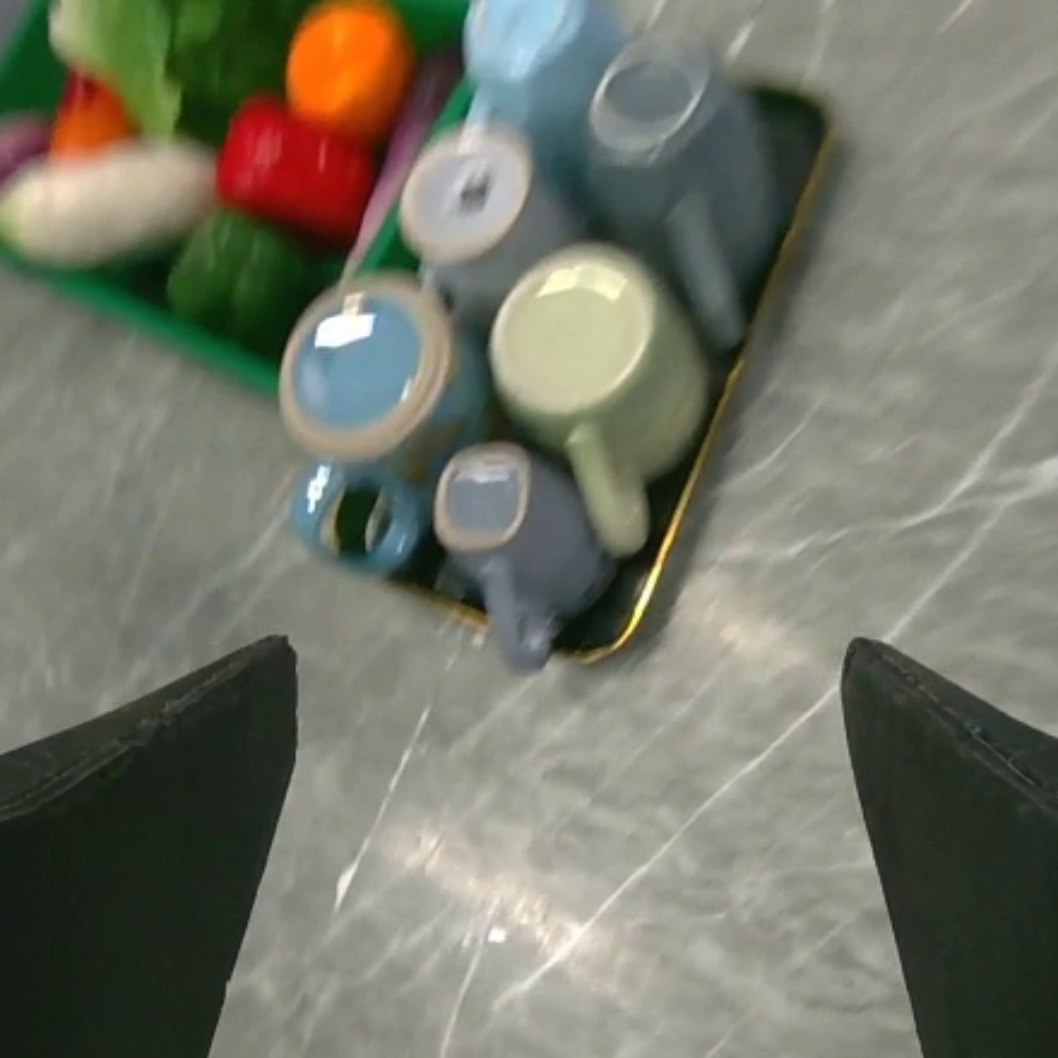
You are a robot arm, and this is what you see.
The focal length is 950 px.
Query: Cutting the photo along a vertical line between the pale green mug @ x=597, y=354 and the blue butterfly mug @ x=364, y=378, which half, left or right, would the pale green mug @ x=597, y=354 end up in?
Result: right
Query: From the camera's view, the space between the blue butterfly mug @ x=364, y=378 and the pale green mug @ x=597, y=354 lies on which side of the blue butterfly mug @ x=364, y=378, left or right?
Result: right
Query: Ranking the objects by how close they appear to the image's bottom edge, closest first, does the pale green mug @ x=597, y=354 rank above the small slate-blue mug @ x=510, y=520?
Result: no
